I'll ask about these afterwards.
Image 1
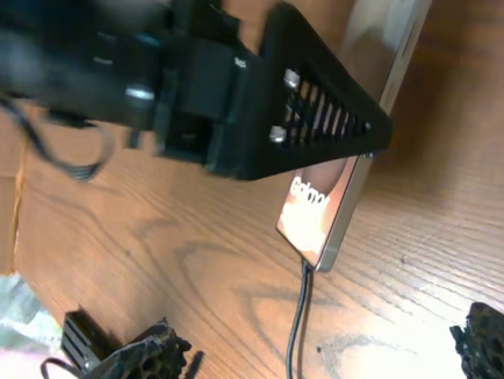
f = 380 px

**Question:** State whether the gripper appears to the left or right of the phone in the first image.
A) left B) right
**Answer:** A

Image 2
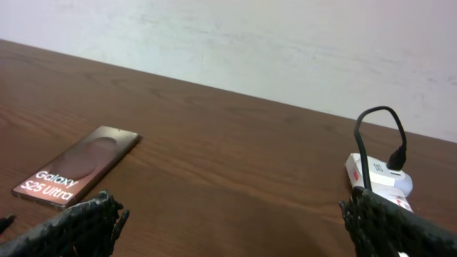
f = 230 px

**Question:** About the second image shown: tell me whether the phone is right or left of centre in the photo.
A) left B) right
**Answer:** A

